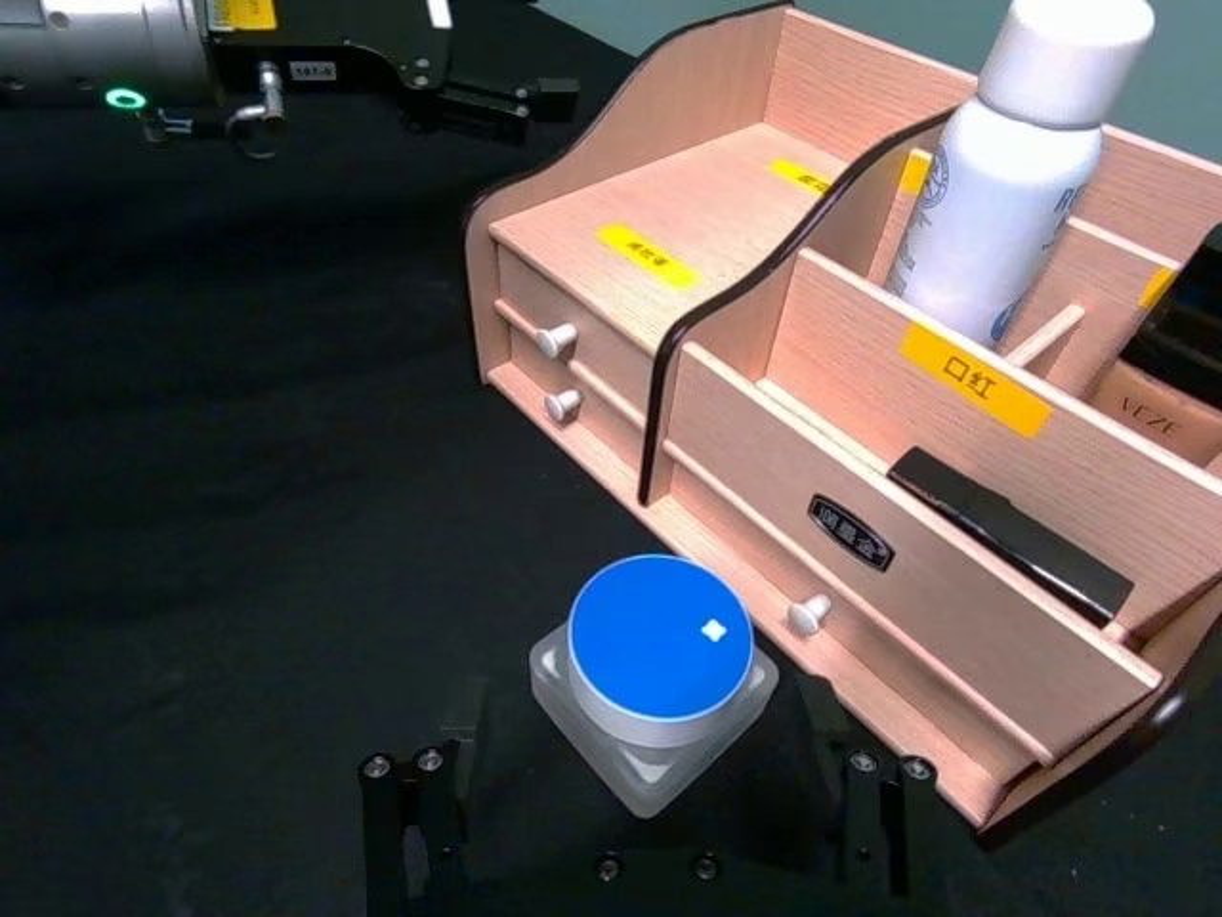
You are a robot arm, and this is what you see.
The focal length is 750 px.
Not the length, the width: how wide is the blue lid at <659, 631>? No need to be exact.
I'd estimate 2 inches.
